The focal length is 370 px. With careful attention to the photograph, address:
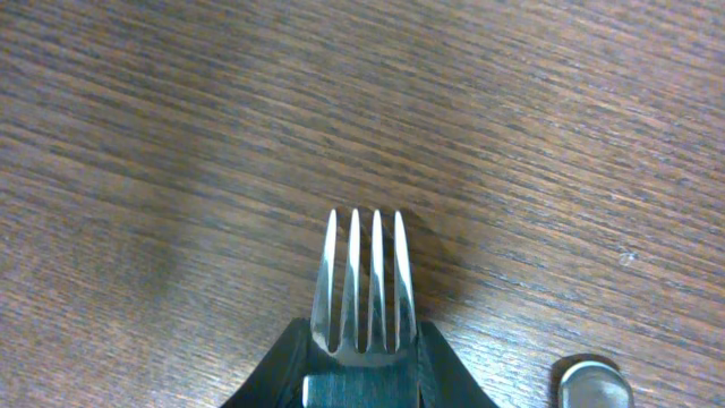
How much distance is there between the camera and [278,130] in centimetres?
9.8

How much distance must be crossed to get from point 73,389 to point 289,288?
2.62 inches

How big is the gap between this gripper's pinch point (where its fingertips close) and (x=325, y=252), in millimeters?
24

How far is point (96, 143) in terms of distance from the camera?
3.86 inches

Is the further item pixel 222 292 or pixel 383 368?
pixel 222 292

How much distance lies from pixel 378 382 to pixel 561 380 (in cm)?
5.7

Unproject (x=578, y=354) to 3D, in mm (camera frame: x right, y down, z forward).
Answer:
(60, 42, 100)

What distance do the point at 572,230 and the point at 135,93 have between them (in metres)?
0.12

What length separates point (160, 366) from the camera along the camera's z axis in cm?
10.0

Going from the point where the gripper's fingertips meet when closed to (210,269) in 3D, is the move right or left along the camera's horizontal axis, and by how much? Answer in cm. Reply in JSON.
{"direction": "left", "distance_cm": 4.0}

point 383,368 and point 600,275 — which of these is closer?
point 383,368

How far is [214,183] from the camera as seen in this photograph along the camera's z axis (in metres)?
0.10

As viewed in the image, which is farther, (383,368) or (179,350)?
(179,350)

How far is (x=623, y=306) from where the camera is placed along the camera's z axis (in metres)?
0.10

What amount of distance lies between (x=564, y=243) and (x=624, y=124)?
0.04 meters

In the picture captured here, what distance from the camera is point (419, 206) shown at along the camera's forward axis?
0.325ft

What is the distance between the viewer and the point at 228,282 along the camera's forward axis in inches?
3.91

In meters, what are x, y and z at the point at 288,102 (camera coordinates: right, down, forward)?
(-0.019, -0.027, 0.098)

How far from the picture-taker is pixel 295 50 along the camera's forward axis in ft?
0.32

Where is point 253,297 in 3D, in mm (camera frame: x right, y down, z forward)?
(-29, 26, 100)

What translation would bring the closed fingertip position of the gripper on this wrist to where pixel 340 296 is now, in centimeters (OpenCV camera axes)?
(-0.5, -1.1, 0.0)

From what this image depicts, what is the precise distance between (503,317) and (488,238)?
0.02 metres

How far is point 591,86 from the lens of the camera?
0.10 m

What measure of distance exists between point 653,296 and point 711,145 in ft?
0.14
